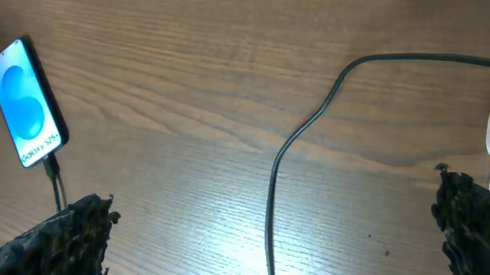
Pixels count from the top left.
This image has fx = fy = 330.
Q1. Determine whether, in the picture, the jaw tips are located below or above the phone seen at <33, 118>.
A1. below

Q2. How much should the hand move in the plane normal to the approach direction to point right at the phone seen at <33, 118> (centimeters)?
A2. 28.3 to the left / 12.6 down

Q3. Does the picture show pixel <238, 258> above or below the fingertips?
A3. below

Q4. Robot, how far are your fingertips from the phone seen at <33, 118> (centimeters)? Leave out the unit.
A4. 41.9

